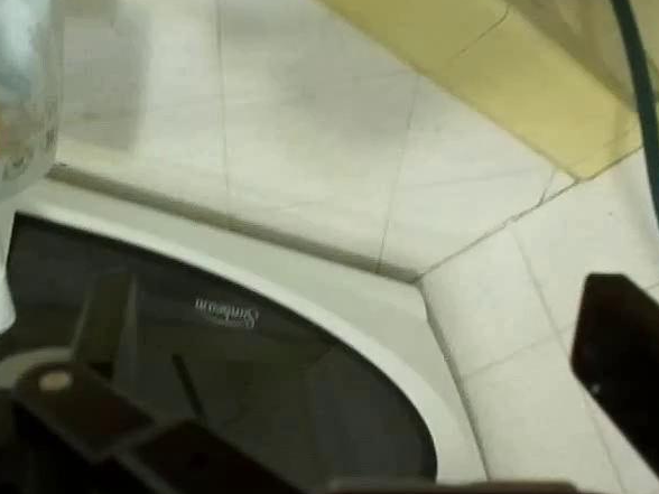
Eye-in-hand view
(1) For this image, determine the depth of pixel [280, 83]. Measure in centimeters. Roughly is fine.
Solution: I'd estimate 43 centimeters.
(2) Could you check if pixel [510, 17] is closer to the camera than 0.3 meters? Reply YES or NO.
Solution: NO
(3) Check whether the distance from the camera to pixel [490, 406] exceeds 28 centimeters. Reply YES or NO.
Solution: YES
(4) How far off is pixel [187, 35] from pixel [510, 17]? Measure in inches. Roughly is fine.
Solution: My estimate is 6 inches.
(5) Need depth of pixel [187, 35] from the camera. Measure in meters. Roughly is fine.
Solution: That's 0.39 meters.
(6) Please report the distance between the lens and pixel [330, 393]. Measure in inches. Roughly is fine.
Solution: It's roughly 20 inches from the lens.
